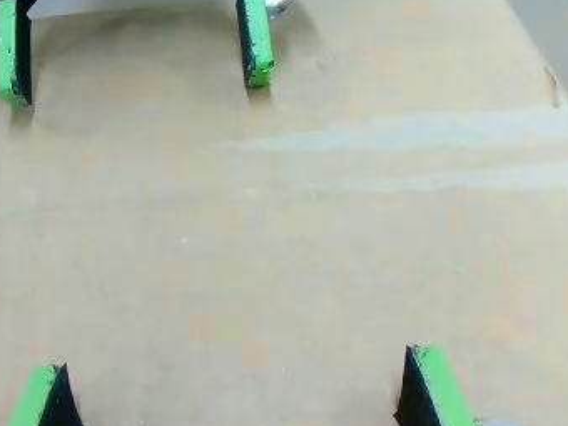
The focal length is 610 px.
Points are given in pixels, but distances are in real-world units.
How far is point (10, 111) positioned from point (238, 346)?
0.444 ft

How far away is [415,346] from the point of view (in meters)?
0.14

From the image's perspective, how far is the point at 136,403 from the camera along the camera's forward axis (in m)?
0.15

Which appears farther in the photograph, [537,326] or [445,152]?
[445,152]

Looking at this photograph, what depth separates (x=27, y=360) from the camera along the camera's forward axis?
156 mm

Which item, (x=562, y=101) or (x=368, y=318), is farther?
(x=562, y=101)

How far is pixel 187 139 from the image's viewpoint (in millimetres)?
213

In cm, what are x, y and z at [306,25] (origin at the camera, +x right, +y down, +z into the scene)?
(1.1, -8.2, 25.9)

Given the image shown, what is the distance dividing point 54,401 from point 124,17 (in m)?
0.19

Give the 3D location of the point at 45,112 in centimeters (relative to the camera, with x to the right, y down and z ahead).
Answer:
(-9.2, -3.9, 22.0)

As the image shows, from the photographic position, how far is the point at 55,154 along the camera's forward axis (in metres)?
0.21

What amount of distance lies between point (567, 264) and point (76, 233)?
0.520 ft

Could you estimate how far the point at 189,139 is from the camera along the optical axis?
213 millimetres

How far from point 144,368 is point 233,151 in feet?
0.28

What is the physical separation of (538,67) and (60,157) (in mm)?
202

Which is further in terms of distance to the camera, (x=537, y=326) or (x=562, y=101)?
(x=562, y=101)

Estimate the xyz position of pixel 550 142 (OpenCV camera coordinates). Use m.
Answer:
(0.103, -0.026, 0.217)

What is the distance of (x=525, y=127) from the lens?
0.729ft

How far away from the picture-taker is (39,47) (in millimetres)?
249

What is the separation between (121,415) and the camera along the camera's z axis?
14.9cm

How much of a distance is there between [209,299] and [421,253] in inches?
2.62
